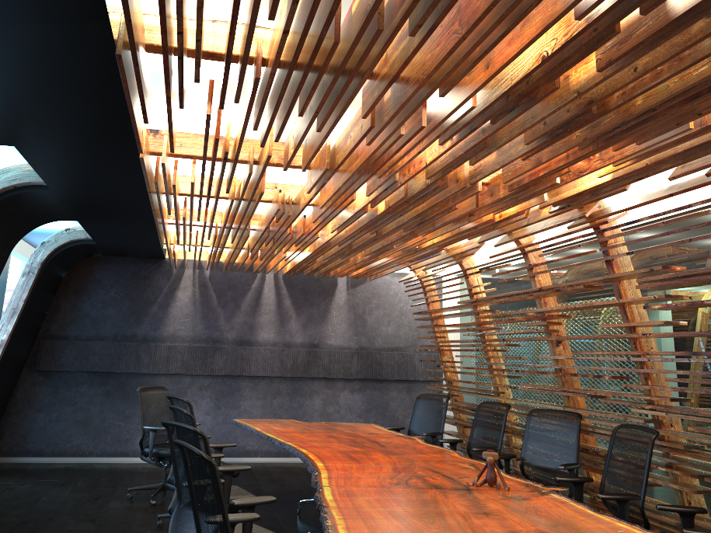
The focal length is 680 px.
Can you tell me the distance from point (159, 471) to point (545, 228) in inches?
263

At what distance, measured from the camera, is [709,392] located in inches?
191

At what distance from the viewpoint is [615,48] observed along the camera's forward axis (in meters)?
2.79

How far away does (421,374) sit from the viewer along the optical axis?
468 inches

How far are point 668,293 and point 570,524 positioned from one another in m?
3.66

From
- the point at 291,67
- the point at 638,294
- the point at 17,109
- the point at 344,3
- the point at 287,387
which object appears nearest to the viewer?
the point at 291,67

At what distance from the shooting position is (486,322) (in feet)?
26.5

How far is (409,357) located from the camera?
11861 mm

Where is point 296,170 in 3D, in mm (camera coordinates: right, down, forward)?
(-633, -1027, 7236)

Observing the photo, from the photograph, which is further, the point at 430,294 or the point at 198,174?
the point at 430,294

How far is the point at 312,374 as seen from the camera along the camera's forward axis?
11451mm

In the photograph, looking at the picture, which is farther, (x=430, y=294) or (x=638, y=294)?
(x=430, y=294)

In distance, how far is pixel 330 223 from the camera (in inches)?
287

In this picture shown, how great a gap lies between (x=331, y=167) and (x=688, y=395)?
13.6ft

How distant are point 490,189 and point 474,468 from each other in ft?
7.41

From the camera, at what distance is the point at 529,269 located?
721cm

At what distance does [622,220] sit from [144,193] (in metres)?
5.00

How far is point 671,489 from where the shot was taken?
6.81m

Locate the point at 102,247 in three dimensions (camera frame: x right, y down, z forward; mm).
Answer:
(-3630, -277, 9790)

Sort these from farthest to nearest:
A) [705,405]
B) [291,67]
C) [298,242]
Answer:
[298,242] > [705,405] > [291,67]

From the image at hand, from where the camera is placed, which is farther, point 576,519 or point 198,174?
point 198,174

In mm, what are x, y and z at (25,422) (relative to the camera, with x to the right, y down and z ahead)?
(-4864, 2266, 10401)

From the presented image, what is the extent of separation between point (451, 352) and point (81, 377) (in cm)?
560
